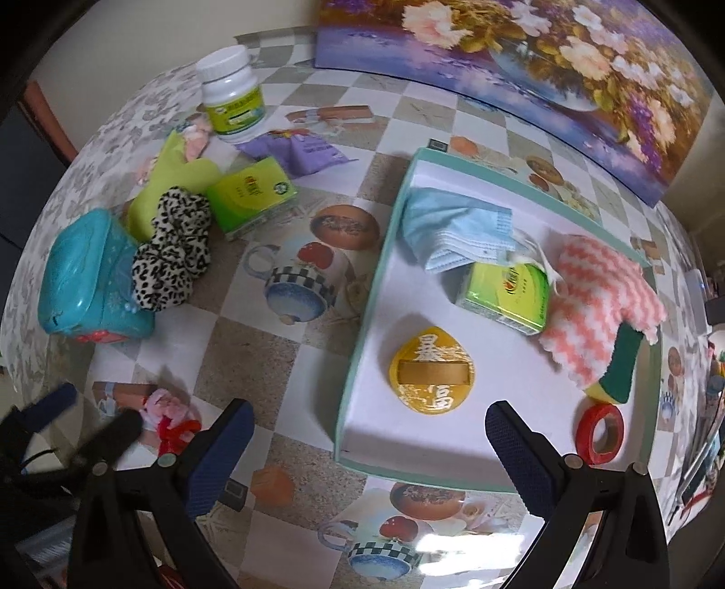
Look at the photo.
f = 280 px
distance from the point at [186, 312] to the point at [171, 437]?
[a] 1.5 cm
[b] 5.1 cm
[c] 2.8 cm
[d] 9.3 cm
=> d
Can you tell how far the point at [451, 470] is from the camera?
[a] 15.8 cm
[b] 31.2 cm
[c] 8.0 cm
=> a
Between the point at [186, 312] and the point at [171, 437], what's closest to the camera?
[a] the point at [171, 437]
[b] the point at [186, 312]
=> a
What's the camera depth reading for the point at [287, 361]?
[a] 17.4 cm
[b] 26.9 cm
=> a
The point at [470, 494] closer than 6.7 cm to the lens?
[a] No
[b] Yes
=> a
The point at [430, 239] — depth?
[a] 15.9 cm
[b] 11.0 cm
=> a
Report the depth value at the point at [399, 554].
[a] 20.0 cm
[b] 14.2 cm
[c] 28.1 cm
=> b
